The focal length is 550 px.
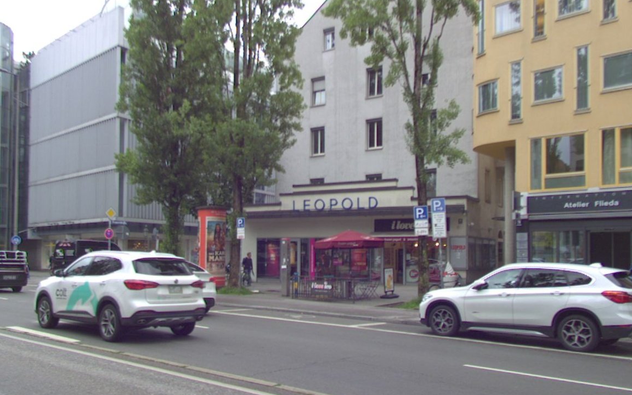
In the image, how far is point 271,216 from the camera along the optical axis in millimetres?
32175

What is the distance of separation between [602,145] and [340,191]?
46.6 ft

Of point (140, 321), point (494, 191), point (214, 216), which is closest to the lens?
point (140, 321)

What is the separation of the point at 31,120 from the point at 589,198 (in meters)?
49.9

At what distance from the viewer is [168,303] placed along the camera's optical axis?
8.86 metres

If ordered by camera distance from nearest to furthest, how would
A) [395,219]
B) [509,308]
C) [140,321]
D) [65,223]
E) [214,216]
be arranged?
[140,321]
[509,308]
[214,216]
[395,219]
[65,223]

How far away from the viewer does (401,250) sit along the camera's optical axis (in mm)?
33968

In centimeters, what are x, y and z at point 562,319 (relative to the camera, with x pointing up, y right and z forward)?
(-225, 462, 1059)

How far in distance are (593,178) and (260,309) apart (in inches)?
514

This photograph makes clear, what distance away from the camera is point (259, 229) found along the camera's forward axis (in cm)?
3399

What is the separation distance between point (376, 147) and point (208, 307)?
1044 inches

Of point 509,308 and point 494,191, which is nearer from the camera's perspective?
point 509,308

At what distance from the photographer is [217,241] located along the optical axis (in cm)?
2587

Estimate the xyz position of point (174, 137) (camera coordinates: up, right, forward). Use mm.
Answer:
(2800, -6800, 26046)

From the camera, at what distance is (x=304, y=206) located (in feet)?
103

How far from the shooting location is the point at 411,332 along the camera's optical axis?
499 inches

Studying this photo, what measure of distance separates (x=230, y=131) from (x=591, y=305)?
52.7 ft

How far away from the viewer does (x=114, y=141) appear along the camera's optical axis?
41904mm

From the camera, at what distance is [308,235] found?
32.5 m

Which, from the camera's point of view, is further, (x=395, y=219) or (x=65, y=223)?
(x=65, y=223)

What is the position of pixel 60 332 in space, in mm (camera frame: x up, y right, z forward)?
(-2681, -5266, 10730)

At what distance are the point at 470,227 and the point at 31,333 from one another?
23654 mm

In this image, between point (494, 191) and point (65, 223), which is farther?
point (65, 223)
